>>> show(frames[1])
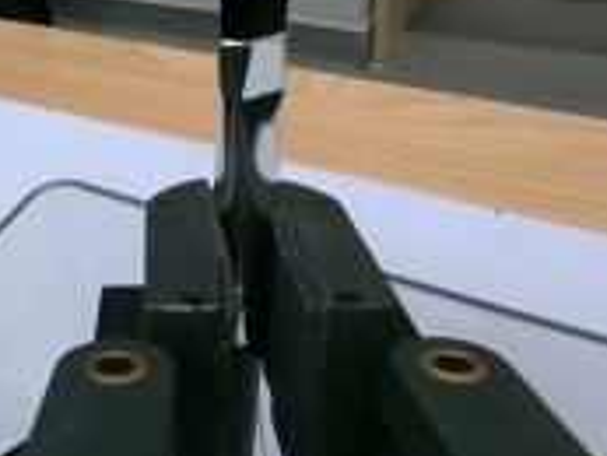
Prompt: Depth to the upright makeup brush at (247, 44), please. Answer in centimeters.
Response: 9.0

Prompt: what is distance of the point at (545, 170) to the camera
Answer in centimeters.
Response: 33.4

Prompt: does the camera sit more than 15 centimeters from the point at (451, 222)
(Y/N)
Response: Y

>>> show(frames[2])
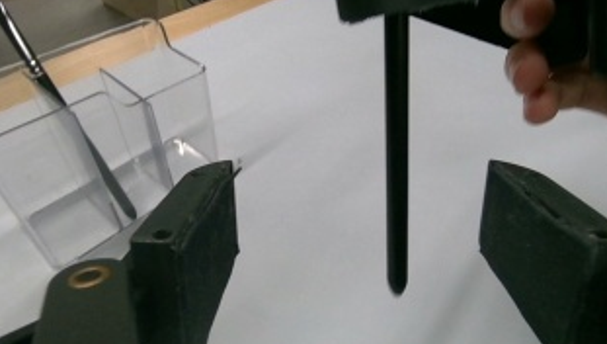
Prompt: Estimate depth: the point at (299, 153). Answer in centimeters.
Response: 34.1

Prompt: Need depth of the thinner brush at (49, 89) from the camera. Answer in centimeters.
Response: 24.5

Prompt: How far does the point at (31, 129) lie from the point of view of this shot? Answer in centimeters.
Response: 20.4

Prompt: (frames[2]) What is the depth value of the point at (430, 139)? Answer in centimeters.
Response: 35.5

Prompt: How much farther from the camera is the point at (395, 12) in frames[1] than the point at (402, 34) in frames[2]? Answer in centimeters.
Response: 138.1

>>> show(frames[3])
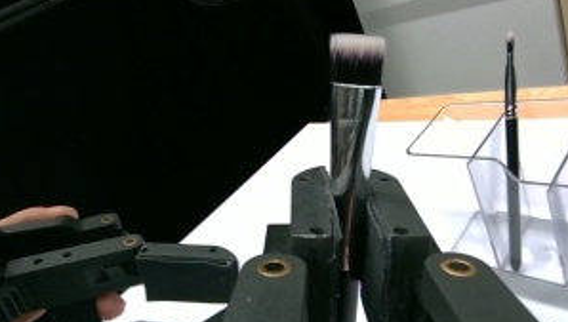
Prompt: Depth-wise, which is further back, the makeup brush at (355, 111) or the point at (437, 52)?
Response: point at (437, 52)

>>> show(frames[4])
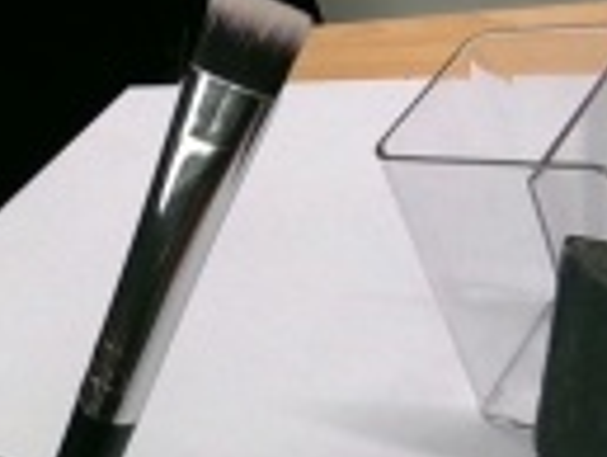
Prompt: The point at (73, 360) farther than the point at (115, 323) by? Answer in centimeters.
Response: 31.5

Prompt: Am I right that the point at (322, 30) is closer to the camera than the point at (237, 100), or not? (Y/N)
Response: N

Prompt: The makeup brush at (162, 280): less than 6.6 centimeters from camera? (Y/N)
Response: N

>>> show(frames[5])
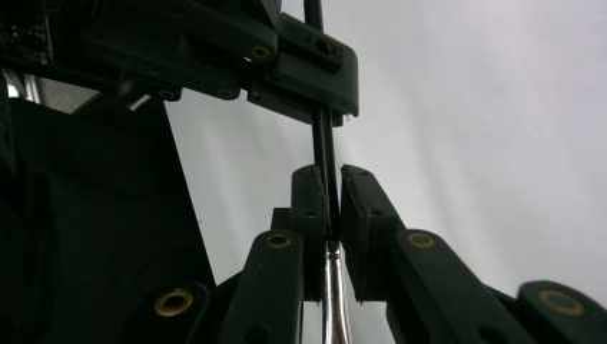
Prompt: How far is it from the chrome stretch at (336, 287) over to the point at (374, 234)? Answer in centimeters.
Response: 2.7

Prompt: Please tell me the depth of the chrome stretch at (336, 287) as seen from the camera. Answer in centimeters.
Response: 9.1

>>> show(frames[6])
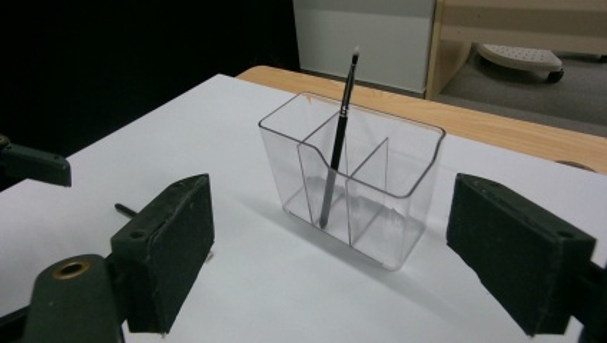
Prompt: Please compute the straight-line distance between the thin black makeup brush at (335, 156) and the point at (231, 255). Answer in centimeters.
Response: 12.9

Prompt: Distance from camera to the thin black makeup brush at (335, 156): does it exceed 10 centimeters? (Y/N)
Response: Y

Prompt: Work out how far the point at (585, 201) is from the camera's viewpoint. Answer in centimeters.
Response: 26.9

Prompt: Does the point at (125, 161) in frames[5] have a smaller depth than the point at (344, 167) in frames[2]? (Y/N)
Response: Y

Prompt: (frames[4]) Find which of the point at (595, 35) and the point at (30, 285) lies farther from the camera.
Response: point at (30, 285)

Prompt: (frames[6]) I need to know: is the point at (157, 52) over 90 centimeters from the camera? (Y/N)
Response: Y

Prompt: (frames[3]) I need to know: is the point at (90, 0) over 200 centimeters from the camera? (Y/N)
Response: N

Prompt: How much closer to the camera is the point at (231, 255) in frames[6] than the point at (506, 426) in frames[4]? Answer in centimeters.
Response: 4.3

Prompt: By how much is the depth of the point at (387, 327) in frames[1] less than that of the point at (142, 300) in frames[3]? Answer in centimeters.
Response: 38.1

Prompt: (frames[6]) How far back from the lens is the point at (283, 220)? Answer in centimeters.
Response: 30.2

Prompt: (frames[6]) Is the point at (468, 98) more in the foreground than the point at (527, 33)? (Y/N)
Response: N

